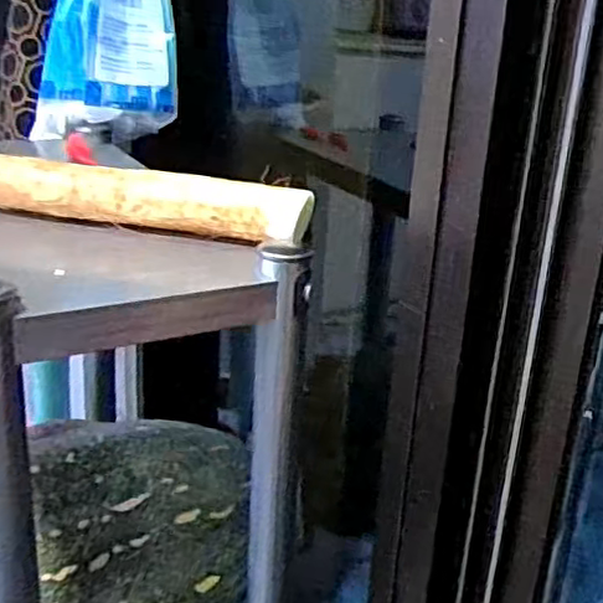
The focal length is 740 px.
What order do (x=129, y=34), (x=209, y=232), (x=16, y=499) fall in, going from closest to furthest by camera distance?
(x=16, y=499), (x=209, y=232), (x=129, y=34)

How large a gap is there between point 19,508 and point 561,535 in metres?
0.31

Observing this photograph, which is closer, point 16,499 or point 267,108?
point 16,499

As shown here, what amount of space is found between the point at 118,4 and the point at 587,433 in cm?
54.6

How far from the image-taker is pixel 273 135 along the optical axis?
2.627 feet

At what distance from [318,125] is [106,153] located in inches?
9.74

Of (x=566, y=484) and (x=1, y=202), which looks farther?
(x=1, y=202)

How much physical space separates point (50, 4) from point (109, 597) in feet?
1.74

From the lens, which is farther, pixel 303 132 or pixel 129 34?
pixel 303 132

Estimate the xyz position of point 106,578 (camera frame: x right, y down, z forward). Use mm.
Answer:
(-121, 176, 517)

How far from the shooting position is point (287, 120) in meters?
0.80

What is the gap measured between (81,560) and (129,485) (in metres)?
0.06

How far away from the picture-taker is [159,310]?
0.42m

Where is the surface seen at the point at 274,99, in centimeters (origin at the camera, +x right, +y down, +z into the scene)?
(-2.5, -21.5, 78.1)

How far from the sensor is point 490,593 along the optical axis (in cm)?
49.4

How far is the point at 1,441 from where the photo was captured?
0.40 m

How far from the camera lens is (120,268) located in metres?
0.50

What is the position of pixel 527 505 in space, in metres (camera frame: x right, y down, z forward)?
(0.143, 0.126, 0.459)

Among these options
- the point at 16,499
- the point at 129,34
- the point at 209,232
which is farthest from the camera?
the point at 129,34

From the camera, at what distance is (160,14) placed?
2.358 ft

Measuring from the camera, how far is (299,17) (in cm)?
79.2

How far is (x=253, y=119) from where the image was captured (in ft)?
2.57
